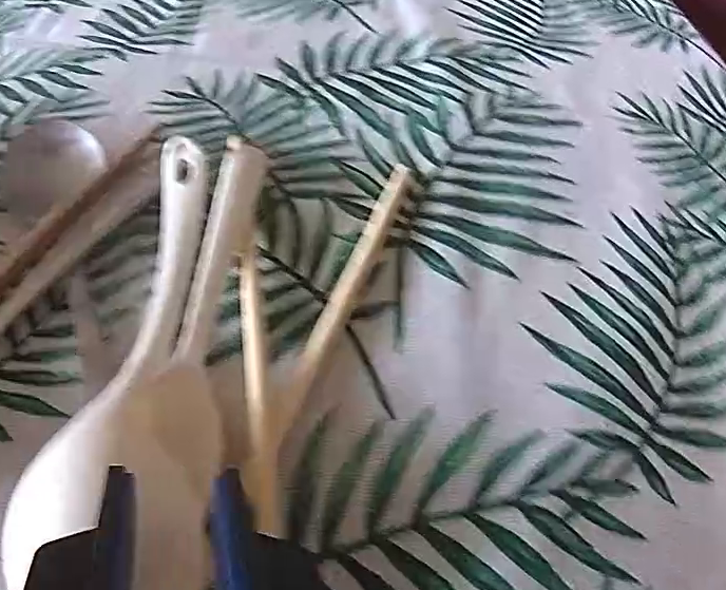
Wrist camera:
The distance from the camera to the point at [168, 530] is 13.2 centimeters.
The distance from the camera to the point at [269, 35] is 30.4 centimeters.
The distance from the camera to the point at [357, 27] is 31.2 centimeters.
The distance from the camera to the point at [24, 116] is 26.1 centimeters.
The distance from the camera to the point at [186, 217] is 20.9 centimeters.
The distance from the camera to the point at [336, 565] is 14.8 centimeters.
